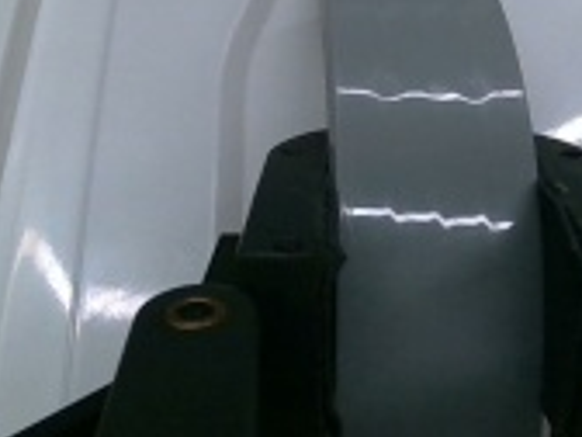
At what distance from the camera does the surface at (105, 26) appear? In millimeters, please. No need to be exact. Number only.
176
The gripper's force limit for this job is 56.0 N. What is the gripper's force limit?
56.0 N
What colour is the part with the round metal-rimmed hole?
Black
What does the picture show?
A close-up of a smooth, curved band with two wavy bright reflections, flanked by dark parts, in front of a pale, glossy surface.
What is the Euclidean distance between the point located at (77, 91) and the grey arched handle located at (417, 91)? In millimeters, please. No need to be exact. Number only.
98
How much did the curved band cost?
I can't tell its price from a photo.
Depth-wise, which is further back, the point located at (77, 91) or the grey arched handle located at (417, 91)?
point located at (77, 91)
